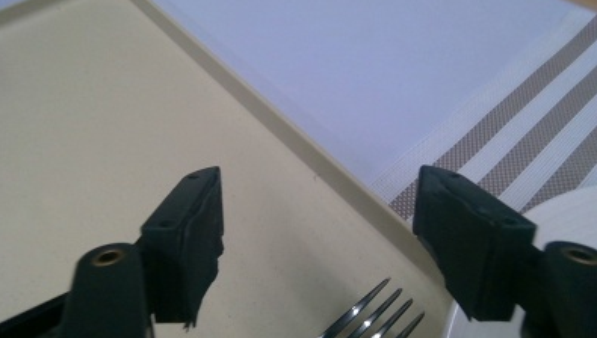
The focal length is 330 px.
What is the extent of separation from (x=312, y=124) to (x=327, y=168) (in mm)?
40

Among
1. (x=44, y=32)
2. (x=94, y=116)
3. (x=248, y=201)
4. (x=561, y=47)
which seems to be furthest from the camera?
(x=44, y=32)

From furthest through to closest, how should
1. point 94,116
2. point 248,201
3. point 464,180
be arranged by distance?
point 94,116, point 248,201, point 464,180

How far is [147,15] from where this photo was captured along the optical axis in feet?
0.837

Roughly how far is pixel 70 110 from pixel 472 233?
0.234 meters

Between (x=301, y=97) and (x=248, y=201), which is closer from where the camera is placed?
(x=248, y=201)

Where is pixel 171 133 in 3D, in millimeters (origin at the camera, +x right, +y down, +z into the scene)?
(-76, -21, 193)

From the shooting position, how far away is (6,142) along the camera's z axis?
0.636 feet

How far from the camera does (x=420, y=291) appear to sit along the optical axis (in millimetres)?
140

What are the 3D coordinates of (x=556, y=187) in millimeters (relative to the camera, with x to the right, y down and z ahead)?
(130, 9, 168)

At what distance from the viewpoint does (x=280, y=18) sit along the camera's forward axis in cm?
25.3

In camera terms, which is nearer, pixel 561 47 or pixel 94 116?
pixel 94 116

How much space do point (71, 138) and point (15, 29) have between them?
0.145 m

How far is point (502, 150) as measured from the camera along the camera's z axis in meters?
0.181

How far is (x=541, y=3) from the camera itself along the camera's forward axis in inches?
9.84

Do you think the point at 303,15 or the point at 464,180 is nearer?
the point at 464,180

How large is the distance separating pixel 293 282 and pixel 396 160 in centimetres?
8.6

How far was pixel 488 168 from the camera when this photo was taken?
0.576ft

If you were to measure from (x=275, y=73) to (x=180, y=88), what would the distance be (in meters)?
0.064

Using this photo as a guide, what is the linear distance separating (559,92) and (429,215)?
17.3 centimetres

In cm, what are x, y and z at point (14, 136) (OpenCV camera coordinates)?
(-17.6, -2.0, 19.7)

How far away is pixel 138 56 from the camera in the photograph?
232 mm

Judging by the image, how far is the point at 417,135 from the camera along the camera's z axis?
190mm
